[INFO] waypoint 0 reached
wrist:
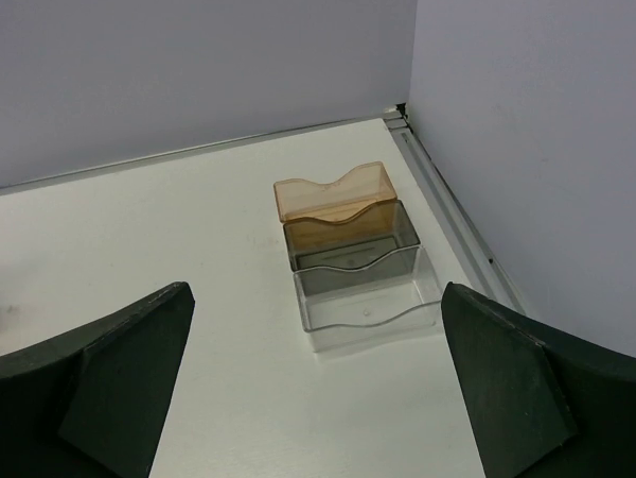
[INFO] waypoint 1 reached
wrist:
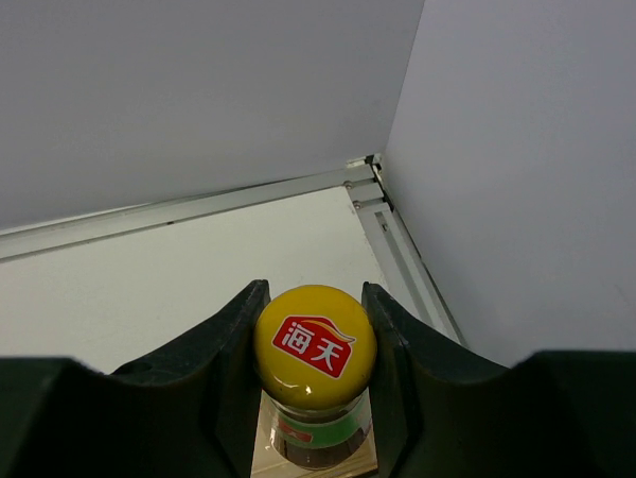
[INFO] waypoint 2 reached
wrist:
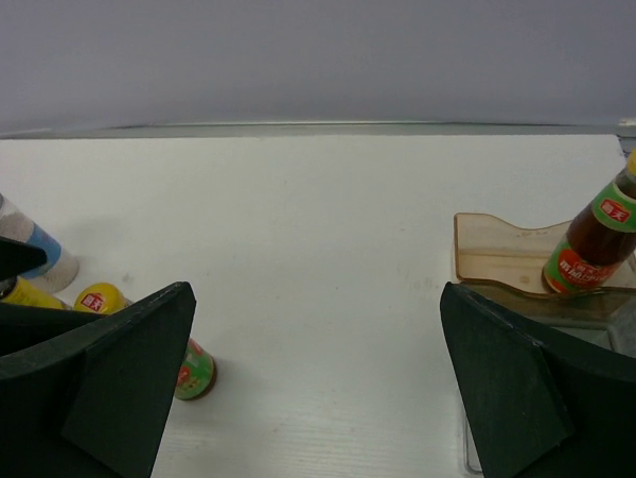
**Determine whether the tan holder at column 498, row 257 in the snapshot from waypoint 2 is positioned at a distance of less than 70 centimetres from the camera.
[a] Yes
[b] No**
a

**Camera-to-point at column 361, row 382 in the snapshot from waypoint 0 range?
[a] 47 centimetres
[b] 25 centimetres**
a

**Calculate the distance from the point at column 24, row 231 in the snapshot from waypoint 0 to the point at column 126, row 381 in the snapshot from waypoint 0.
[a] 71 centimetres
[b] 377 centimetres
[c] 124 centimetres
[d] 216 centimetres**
a

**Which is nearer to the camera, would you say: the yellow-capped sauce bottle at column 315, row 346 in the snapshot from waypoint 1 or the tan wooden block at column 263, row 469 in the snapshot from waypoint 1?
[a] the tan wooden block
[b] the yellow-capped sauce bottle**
b

